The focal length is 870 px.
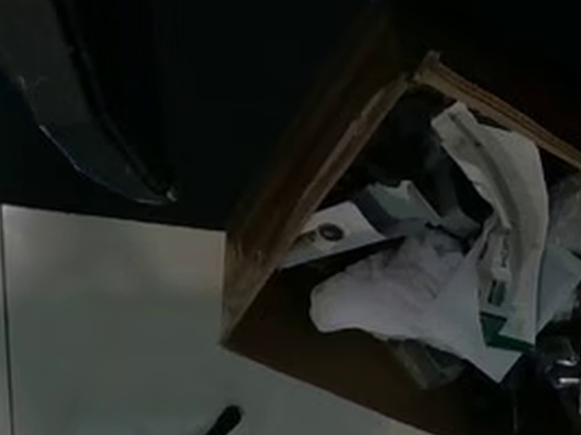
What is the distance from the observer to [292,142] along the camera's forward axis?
0.671m

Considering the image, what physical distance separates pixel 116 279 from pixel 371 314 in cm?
32.4

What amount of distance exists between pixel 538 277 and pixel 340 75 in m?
0.244

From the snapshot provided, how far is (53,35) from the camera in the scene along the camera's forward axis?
7.6cm

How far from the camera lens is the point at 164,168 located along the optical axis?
94 millimetres

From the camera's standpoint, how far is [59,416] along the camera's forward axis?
107.8 centimetres

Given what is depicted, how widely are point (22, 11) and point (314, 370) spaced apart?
728 millimetres

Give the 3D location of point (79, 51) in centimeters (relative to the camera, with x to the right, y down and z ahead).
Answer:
(-1.8, -1.4, 7.7)

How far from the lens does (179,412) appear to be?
1.068m

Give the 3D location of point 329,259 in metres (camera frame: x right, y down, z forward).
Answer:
(0.038, 0.041, 0.819)

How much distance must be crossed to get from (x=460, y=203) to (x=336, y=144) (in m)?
0.135

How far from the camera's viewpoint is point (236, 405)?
1.055 metres

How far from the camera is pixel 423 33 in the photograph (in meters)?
0.604

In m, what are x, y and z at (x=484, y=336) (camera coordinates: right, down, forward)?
(0.169, 0.103, 0.737)

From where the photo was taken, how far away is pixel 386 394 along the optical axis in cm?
80.9

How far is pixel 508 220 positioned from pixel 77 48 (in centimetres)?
62.7

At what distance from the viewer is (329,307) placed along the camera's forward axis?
0.757 m

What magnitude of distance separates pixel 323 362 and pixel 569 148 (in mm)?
317
